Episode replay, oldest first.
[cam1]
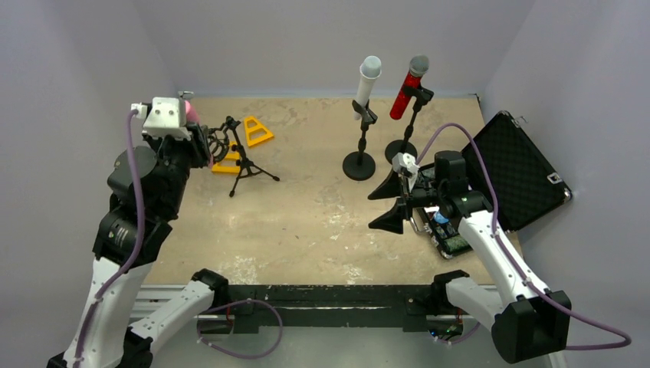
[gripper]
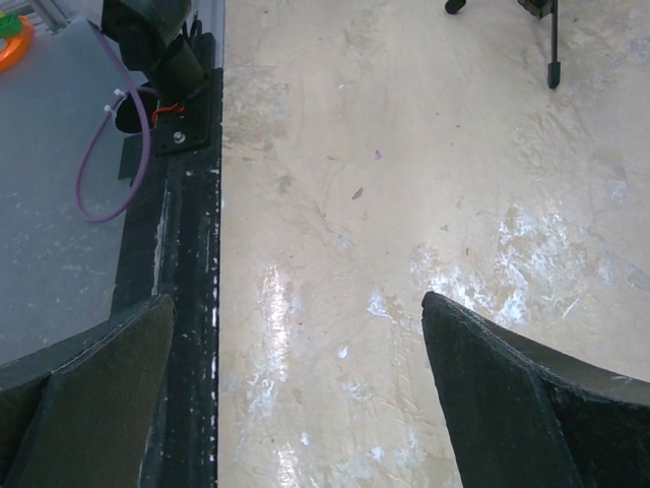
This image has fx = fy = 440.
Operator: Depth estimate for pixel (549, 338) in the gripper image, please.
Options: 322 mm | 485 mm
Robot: 322 mm
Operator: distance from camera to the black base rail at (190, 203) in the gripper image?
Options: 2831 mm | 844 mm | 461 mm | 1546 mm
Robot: 461 mm
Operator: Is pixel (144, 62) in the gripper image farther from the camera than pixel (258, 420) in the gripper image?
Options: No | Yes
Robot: Yes
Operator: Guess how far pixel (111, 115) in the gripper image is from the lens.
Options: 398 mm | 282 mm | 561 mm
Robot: 561 mm
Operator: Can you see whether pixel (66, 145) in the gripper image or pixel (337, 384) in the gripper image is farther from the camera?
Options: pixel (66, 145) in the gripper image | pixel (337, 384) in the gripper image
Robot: pixel (66, 145) in the gripper image
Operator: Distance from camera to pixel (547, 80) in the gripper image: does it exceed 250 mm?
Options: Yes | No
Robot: Yes
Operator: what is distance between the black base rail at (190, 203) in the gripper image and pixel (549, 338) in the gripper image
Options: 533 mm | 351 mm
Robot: 351 mm
